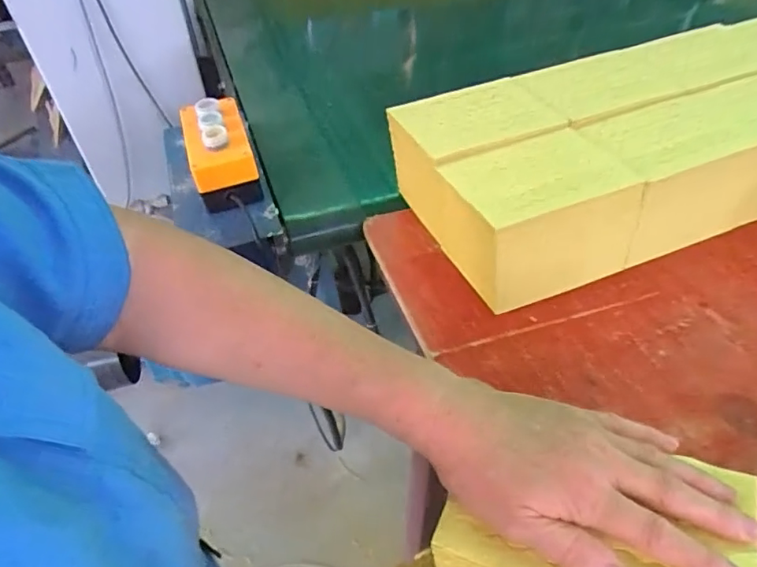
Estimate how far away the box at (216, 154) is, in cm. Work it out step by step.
Edge pixels: (200, 99), (234, 207)
True size ≈ 13.9 cm
Size in the image = √((234 - 200)² + (207 - 99)²) = 113 px
Focal length ≈ 530 px
Distance from the camera = focal length · true size / size in the image = 530 · 13.9 / 113 = 65.2 cm
